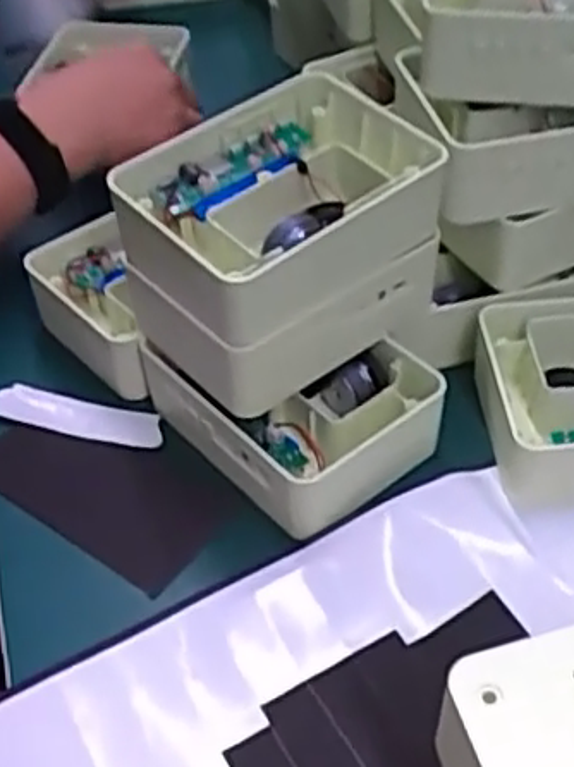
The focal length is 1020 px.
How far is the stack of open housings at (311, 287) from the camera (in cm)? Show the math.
Endpoints: (134, 315), (447, 155)
Physical size ≈ 18.4 cm
Apparent size = sqrt((447 - 134)^2 + (315 - 155)^2) = 352 px
Depth = focal length * physical size / apparent size = 1020 * 18.4 / 352 = 53.3 cm
